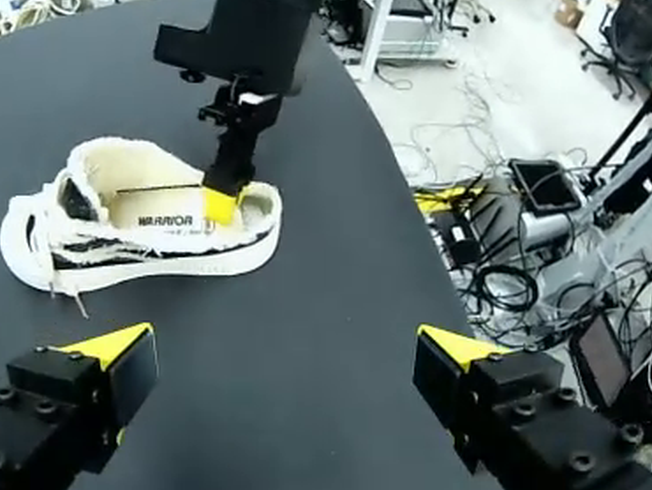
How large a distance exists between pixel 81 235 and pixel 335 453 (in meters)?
0.25

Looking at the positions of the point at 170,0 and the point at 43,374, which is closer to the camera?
the point at 43,374

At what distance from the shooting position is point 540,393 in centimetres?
7.3

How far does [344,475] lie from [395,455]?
43 millimetres

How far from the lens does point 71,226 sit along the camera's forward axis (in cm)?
21.6

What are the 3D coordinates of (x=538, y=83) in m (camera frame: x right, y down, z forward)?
(1.489, -1.039, 2.077)

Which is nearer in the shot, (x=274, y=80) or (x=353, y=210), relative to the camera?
(x=274, y=80)

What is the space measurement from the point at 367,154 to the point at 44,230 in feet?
1.07

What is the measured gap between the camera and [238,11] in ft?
0.64

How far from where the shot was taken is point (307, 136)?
15.79 inches

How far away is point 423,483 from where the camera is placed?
253 millimetres

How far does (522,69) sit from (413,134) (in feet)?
4.41

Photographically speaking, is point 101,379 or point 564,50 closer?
point 101,379

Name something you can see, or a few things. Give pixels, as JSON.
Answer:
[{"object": "shoe", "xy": [141, 228]}]

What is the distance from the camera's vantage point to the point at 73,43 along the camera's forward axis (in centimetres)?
44.0

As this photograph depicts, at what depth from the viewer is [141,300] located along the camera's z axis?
286mm

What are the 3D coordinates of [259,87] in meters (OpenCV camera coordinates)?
(-0.041, -0.100, 0.218)

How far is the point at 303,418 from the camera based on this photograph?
267 mm
